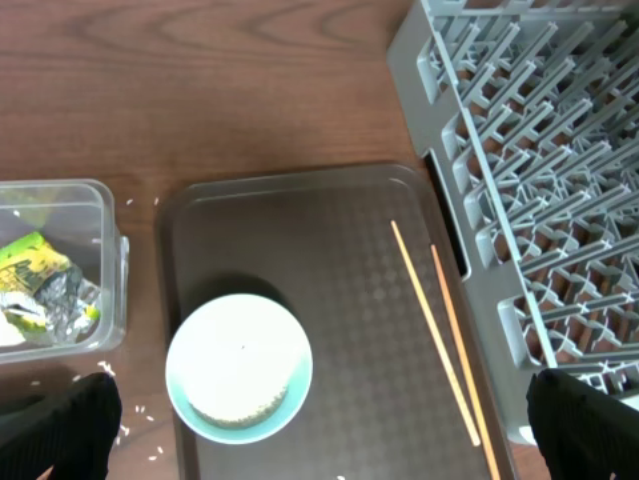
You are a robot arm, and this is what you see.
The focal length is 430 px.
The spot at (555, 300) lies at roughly 0.47 m from the camera.
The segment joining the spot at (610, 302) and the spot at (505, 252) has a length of 0.15 m.
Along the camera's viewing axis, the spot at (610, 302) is 0.46 m out.
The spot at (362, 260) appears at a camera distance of 0.46 m.
